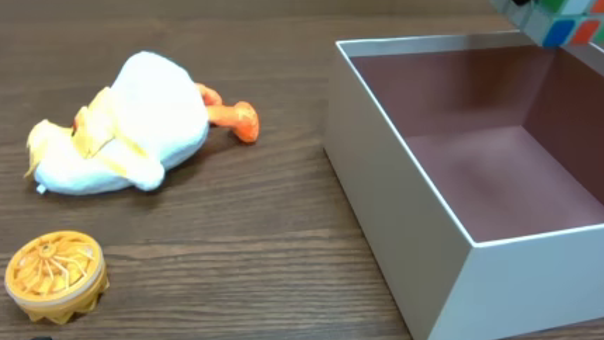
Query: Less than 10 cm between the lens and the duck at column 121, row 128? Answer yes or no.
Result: No.
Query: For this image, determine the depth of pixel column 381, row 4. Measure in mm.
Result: Around 603 mm.
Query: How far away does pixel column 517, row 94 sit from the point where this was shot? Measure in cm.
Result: 38.9 cm from the camera.
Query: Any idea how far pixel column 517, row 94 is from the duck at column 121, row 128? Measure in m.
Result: I'd say 0.313 m.
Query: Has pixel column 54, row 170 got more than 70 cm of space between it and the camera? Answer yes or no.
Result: No.
